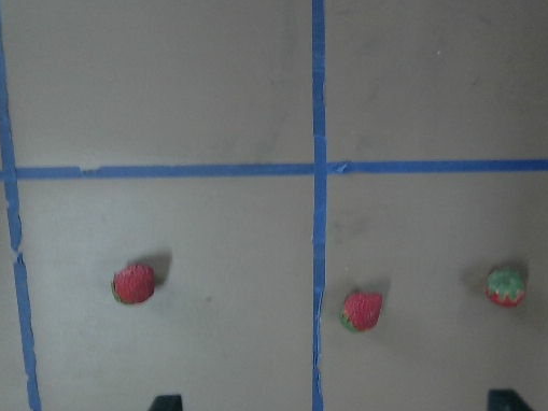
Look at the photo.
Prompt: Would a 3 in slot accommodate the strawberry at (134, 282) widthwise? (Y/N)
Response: Y

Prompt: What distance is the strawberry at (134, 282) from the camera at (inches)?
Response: Around 15.1 in.

